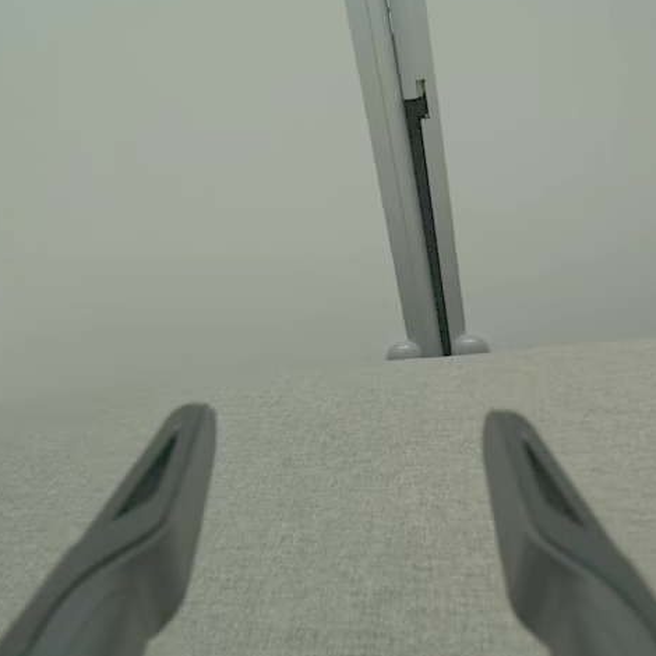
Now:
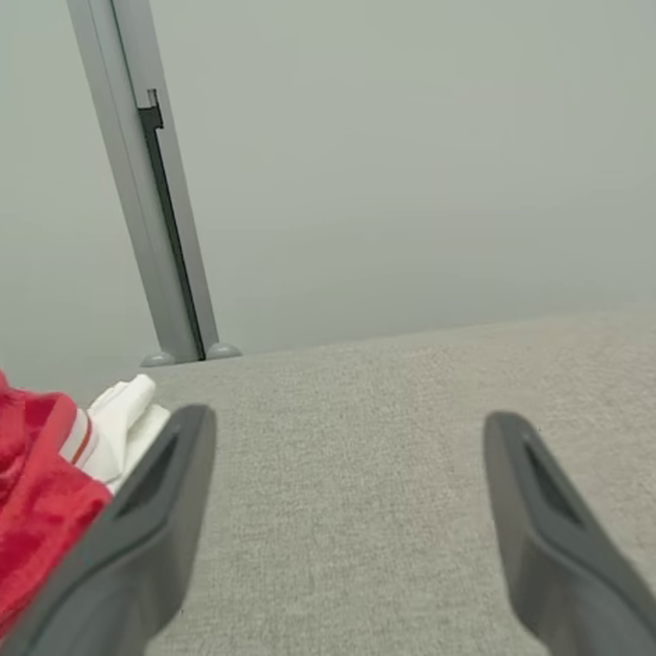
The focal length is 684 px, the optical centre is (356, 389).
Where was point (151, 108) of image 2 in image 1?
[417, 98]
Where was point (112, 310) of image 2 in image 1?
[364, 300]
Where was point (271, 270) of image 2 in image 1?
[526, 260]
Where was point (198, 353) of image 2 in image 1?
[444, 344]
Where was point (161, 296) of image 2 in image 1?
[412, 287]
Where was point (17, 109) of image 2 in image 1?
[292, 107]
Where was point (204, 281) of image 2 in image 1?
[456, 271]
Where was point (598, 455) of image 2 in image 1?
out of view
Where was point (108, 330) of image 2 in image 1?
[359, 319]
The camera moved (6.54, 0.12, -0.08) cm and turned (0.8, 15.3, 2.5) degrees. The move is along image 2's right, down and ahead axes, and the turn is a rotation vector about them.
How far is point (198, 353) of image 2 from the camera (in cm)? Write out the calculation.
In image 1: (444, 344)
Lens distortion: small
Without the rotation = (444, 344) rotated by (-0.8, -15.3, -2.5) degrees = (258, 354)
Disparity in x = 258 − 198 = 60 px
Pixels from centre = 258 − 356 = -98 px
Depth = (focal length × move right − pixels from centre × move ahead) ÷ disparity = (684 × 6.54 − (-98) × (-0.08)) ÷ 60 = (4473.36 − 7.84) ÷ 60 = 4465.52 ÷ 60 = 74.4 cm
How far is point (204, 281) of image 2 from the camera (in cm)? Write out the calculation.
In image 1: (456, 271)
Lens distortion: small
Without the rotation = (456, 271) rotated by (-0.8, -15.3, -2.5) degrees = (267, 281)
Disparity in x = 267 − 204 = 63 px
Pixels from centre = 267 − 356 = -89 px
Depth = (focal length × move right − pixels from centre × move ahead) ÷ disparity = (684 × 6.54 − (-89) × (-0.08)) ÷ 63 = (4473.36 − 7.12) ÷ 63 = 4466.24 ÷ 63 = 70.9 cm
